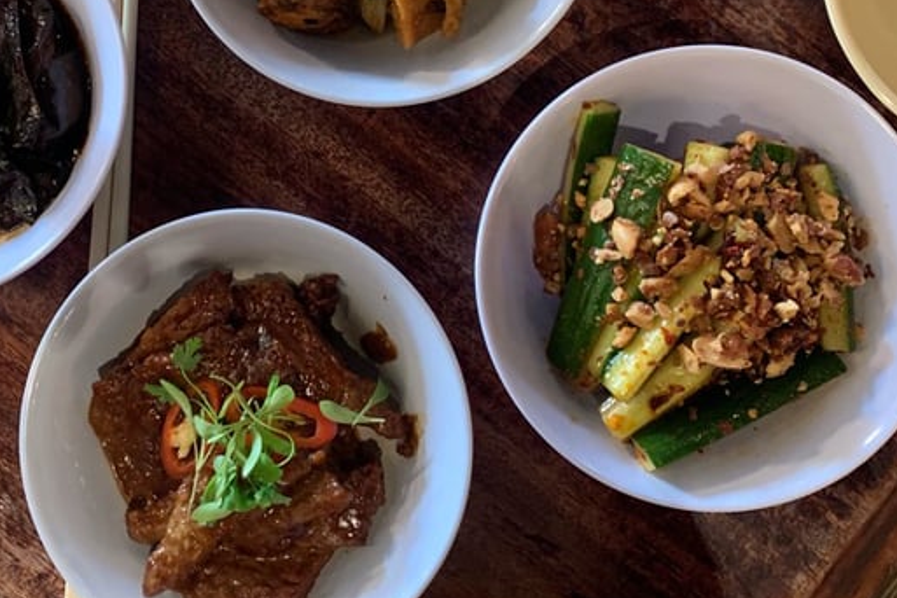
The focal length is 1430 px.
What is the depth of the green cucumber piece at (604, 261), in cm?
50.9
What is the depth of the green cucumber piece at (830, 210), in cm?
50.0
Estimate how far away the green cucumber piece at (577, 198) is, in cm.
51.2
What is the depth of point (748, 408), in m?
0.501
